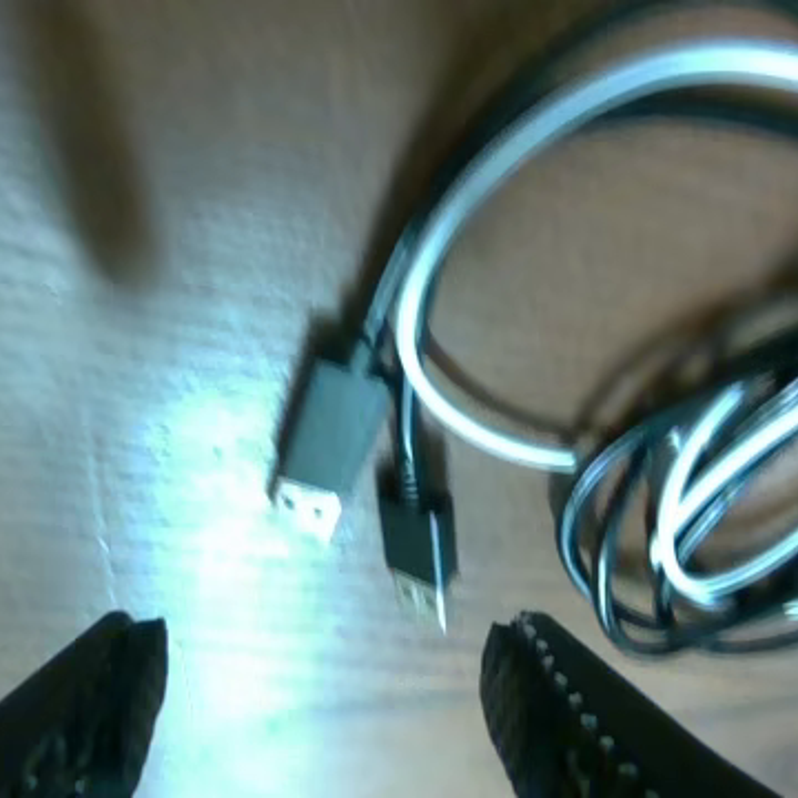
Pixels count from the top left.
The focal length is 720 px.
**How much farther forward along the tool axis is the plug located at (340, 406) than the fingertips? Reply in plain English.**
The forward offset of the plug located at (340, 406) from the gripper's fingertips along the gripper's axis is 4.9cm.

